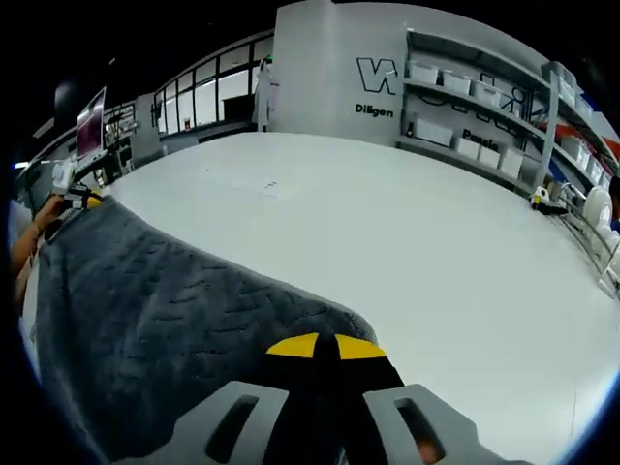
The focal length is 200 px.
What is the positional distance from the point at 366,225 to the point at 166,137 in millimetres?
3228

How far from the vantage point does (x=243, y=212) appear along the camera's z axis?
24.9cm

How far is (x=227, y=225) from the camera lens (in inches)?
8.81

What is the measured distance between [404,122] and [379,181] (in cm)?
206.5

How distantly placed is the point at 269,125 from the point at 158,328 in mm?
2853

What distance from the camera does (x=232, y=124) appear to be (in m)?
2.042

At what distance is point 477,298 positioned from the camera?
145 mm

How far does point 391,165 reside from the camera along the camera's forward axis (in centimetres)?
48.4

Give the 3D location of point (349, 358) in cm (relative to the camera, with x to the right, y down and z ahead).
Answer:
(1.3, 5.3, 8.1)

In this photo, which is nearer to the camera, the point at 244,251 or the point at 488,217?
the point at 244,251

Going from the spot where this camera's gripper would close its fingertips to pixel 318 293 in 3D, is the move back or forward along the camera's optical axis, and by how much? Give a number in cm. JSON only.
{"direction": "forward", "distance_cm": 2.6}

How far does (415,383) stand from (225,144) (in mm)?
880

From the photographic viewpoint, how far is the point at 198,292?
0.443 feet

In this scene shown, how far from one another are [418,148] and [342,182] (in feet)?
6.709

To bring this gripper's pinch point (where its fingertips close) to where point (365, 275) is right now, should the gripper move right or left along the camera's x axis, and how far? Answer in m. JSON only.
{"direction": "right", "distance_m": 0.028}

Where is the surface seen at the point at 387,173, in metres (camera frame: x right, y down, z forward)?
(0.150, -0.147, 0.415)

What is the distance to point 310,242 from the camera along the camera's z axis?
8.01 inches

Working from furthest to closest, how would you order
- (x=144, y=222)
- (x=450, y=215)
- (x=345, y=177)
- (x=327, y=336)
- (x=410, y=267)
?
(x=345, y=177), (x=450, y=215), (x=144, y=222), (x=410, y=267), (x=327, y=336)

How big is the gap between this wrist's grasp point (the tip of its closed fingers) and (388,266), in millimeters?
80

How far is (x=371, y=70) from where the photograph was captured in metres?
1.708

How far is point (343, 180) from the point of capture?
35.4cm

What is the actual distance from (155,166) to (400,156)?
2.828ft

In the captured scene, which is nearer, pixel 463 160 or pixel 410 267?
pixel 410 267

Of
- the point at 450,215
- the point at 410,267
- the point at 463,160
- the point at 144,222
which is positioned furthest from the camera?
the point at 463,160

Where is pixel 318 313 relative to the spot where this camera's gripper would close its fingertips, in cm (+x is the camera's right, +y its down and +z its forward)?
(-1.2, -0.7, 0.2)

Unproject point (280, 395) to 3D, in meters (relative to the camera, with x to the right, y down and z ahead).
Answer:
(-0.014, 0.054, 0.055)

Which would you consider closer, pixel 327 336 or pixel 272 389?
pixel 272 389
